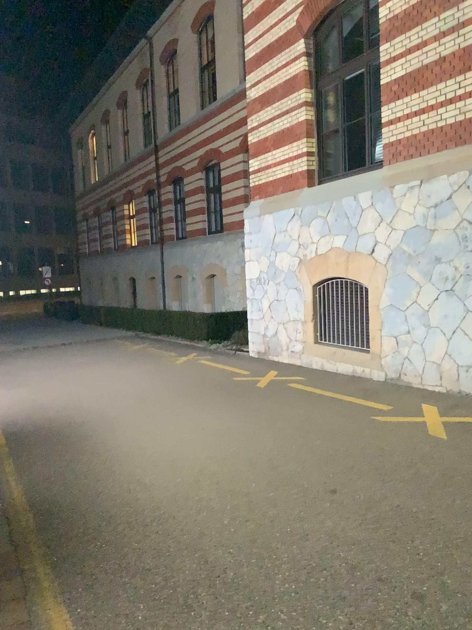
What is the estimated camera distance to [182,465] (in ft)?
15.0

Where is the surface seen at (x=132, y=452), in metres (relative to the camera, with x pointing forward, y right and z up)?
(4.93, -0.96, -1.36)

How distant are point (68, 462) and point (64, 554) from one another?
1.57 m

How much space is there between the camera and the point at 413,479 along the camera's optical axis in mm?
3885

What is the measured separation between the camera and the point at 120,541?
10.9 ft

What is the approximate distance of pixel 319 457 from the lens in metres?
4.49

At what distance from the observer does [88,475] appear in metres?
4.43

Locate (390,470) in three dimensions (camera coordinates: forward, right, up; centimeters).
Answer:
(410, 122, -127)

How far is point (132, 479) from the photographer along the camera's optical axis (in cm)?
429

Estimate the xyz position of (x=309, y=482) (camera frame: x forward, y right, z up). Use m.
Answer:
(4.01, 0.57, -1.34)

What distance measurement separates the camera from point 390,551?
9.68ft

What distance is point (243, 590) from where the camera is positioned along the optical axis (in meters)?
2.70

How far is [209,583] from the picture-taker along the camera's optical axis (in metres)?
2.79

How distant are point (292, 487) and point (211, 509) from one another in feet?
2.17
